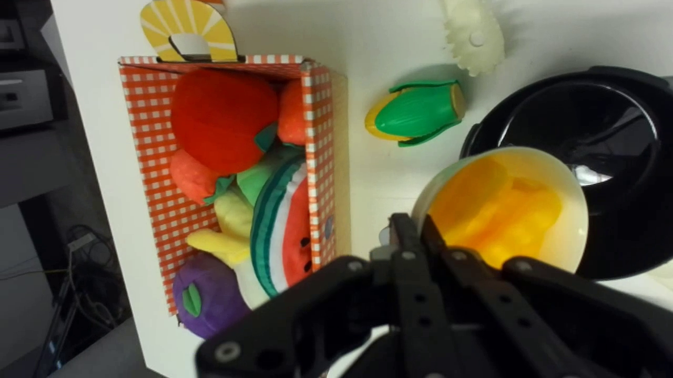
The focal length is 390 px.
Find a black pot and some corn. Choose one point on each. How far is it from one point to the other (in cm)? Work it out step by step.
Black pot: pixel (625, 236), depth ≈ 23.8 cm
Corn: pixel (418, 112), depth ≈ 27.9 cm
Difference across the image ≈ 14.6 cm
Depth difference = 27.9 − 23.8 = 4.1 cm
Straight-line distance = √(difference across the image² + depth difference²) = √(14.6² + 4.1²) = 15.2 cm
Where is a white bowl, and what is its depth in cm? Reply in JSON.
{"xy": [572, 236], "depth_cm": 18.6}
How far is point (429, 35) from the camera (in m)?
0.293
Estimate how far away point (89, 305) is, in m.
2.535
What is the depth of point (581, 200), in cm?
18.2
